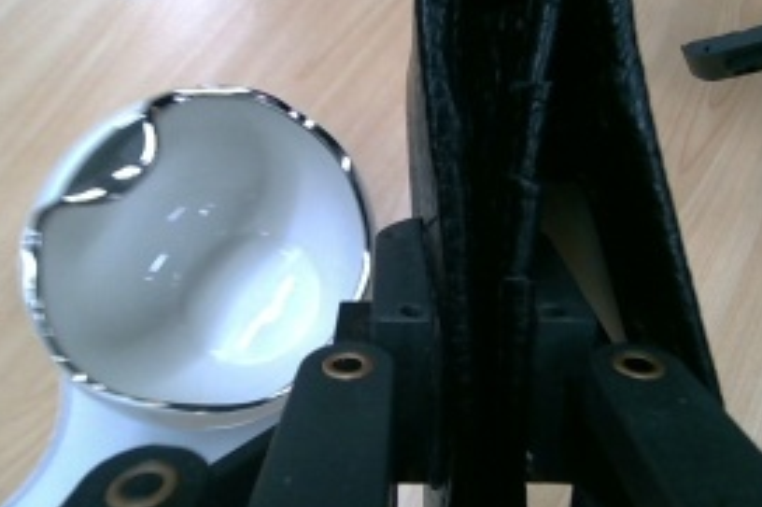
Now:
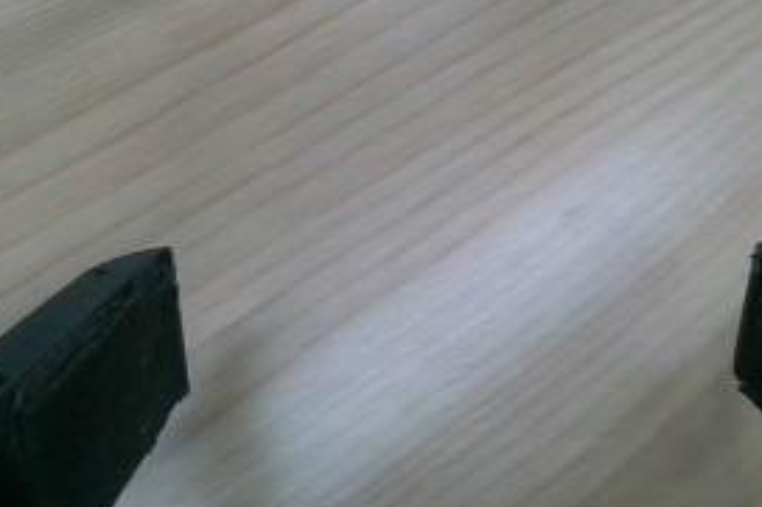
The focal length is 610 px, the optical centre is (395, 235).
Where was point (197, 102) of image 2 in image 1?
out of view
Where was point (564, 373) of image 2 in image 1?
out of view
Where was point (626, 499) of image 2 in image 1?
out of view
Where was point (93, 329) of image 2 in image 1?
on the gripper
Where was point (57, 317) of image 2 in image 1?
on the gripper
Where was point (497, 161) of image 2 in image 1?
out of view
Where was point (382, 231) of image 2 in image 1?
out of view
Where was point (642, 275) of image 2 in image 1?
out of view
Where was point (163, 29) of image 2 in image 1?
out of view
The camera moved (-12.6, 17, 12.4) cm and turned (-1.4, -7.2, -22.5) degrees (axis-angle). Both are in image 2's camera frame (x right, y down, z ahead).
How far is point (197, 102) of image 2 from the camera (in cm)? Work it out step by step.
In image 1: out of view, so can't triangulate
Depth ~ 13.5 cm
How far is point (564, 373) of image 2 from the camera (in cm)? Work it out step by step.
In image 1: out of view, so can't triangulate
Depth ~ 10.9 cm
